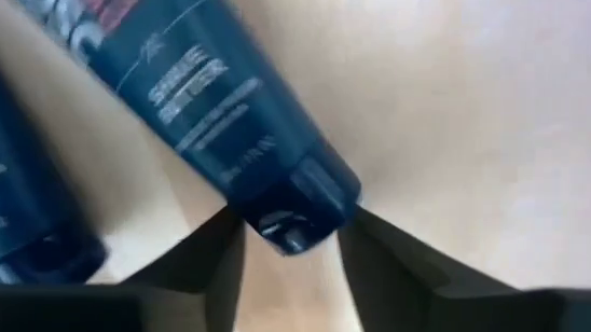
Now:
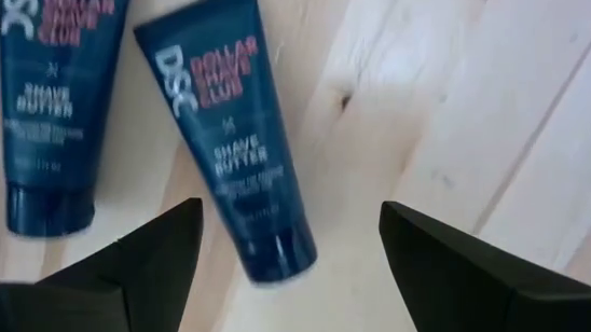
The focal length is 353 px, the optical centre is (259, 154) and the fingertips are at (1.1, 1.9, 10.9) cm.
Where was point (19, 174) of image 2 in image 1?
out of view
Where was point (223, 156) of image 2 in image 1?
[165, 97]
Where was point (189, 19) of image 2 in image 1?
out of view
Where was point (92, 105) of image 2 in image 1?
out of view
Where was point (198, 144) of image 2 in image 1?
[128, 95]
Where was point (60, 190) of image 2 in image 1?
[38, 236]
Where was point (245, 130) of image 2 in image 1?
[179, 44]
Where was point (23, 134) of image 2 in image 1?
out of view
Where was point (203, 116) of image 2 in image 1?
[115, 50]
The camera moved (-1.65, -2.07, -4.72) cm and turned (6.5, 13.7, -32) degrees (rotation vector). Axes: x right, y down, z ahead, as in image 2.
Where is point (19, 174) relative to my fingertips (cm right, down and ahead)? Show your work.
Same point in image 1: out of view, so can't triangulate
Depth by eye ≈ 11.6 cm
Right of the camera = (x - centre x) · depth / focal length = (19 - 259) · 11.6 / 353 = -7.9 cm
Down from the camera = (y - centre y) · depth / focal length = (174 - 154) · 11.6 / 353 = 0.7 cm
From the fingertips = (right, down, depth) - fingertips = (-7.9, 0.7, 11.6) - (1.1, 1.9, 10.9) = (-9.0, -1.2, 0.7) cm
Between the fingers? no
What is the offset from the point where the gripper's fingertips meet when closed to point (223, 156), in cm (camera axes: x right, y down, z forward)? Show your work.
Same point in image 1: (165, 97)
Lens distortion: small
Corrected for the turn = (165, 97) rotated by (-6.5, -13.7, 32) degrees = (112, 65)
Parallax in x = 112 - 223 = -111 px
Pixels from centre = 112 - 259 = -147 px
Depth = (focal length · move right - pixels from centre · move ahead) / parallax = (353 · (-1.65) - (-147) · (-4.72)) / (-111) = (-582.45 - 693.84) / (-111) = -1276.29 / (-111) = 11.5 cm
Right of the camera = (x - centre x) · depth / focal length = (223 - 259) · 11.5 / 353 = -1.2 cm
Down from the camera = (y - centre y) · depth / focal length = (156 - 154) · 11.5 / 353 = 0.1 cm
From the fingertips = (right, down, depth) - fingertips = (-1.2, 0.1, 11.5) - (1.1, 1.9, 10.9) = (-2.3, -1.8, 0.6) cm
Between the fingers? maybe
